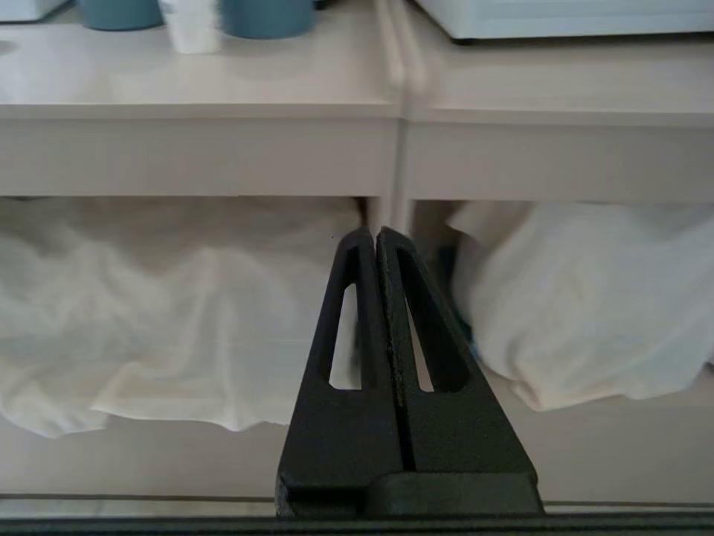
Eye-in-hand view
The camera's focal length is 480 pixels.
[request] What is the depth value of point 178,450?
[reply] about 86.4cm
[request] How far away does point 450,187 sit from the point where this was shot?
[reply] about 50.4cm
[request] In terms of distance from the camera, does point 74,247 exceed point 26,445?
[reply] nope
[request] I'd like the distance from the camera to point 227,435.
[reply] about 83.4cm
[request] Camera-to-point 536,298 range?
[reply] about 73.9cm
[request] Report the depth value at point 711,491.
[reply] about 101.7cm
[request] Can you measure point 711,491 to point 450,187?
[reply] about 97.7cm
